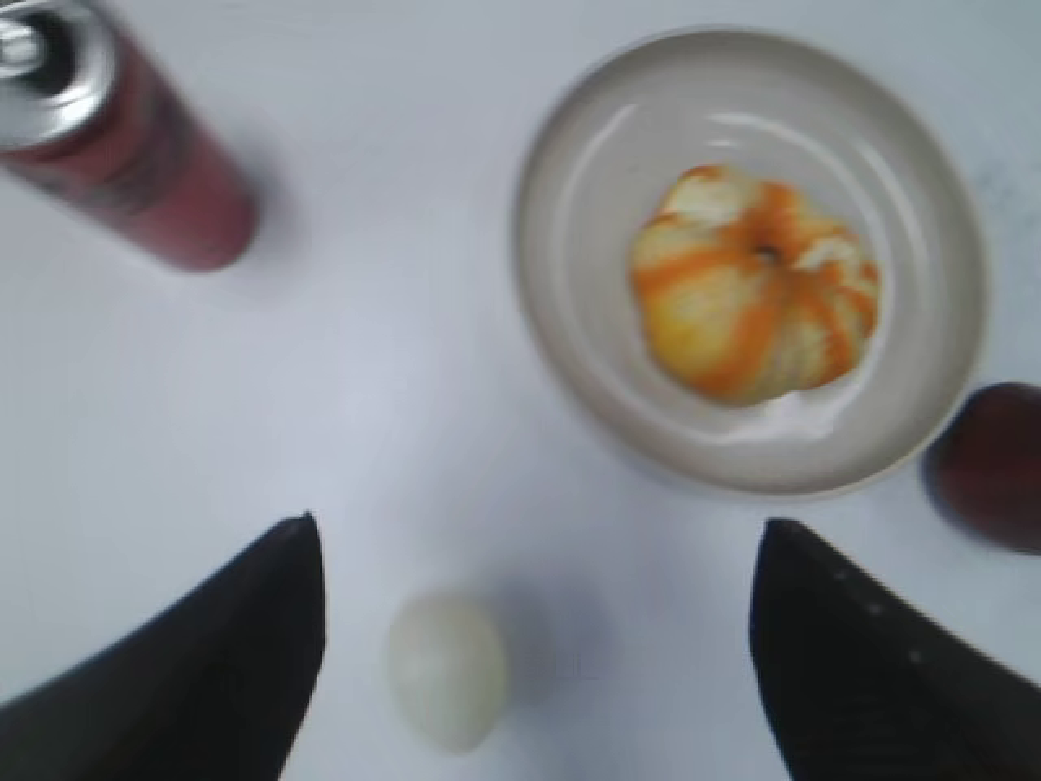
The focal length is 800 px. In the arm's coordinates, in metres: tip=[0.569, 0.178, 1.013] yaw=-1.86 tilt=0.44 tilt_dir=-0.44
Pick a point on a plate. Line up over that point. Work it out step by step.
Plate: at (561, 244)
Spot straight below the gripper: (495, 485)
Gap right in the picture ~ 0.027 m
Gap up in the picture ~ 0.104 m
Picture right, in the arm's axes = (cos(yaw), sin(yaw)) = (cos(-1.86), sin(-1.86)) = (-0.285, -0.958)
Picture up, in the arm's axes = (-sin(yaw), cos(yaw)) = (0.958, -0.285)
Move = gap right * picture right + gap up * picture up = 0.027 * (-0.285, -0.958) + 0.104 * (0.958, -0.285) = (0.092, -0.056) m
New position = tip + move = (0.569, 0.178) + (0.092, -0.056) = (0.661, 0.122) m
Distance to move = sqrt(0.092**2 + (-0.056)**2) = 0.108 m
Lined up already (within 0.02 m)? 0.108 >= 0.02, so no
